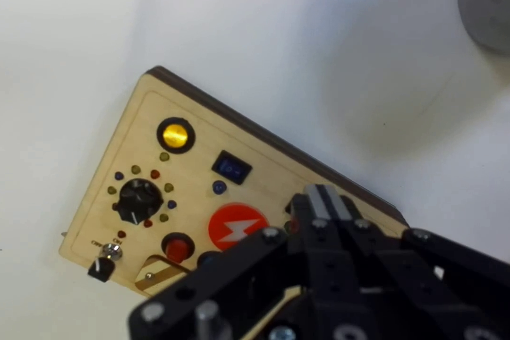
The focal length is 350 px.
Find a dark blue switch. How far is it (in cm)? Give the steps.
Position in the image: (232, 167)
Edge pixels: (217, 159), (246, 176)
Apparent size = √((246 - 217)² + (176 - 159)²) = 34 px
Actual size ≈ 2.1 cm
Distance = focal length × actual size / apparent size = 350 × 2.1 / 34 = 21.6 cm
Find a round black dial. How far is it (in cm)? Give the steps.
Position in the image: (140, 200)
Edge pixels: (120, 218), (154, 184)
Apparent size = √((154 - 120)² + (218 - 184)²) = 48 px
Actual size ≈ 2.8 cm
Distance = focal length × actual size / apparent size = 350 × 2.8 / 48 = 20.4 cm
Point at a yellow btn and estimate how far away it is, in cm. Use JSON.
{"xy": [175, 136], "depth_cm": 20.0}
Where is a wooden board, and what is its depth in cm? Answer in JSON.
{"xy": [195, 186], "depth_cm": 21.4}
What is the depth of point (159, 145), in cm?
20.4
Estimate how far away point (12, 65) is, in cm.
21.9
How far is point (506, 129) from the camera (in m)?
0.217
